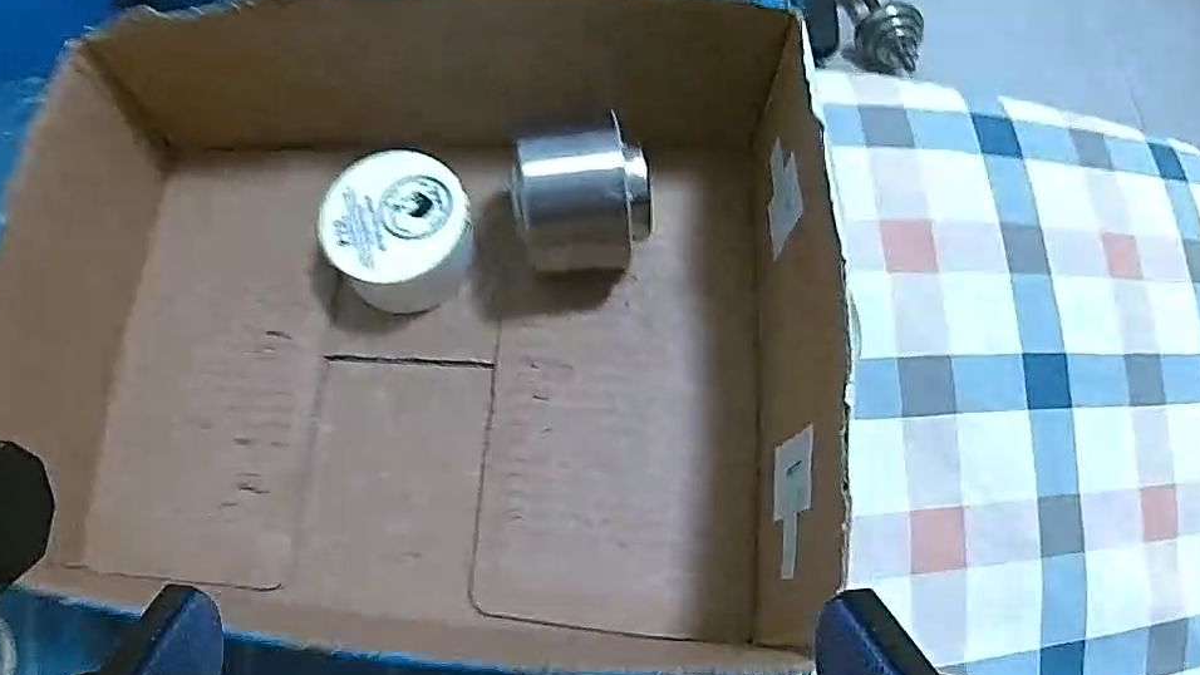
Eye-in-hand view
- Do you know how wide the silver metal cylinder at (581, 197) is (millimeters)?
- 57 mm.
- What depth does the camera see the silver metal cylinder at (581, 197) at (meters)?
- 0.306 m.
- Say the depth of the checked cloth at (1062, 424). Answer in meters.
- 0.316 m.
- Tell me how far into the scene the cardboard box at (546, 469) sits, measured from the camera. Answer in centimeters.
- 33.2 cm.
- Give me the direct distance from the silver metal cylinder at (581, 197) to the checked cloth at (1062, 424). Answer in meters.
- 0.265 m.
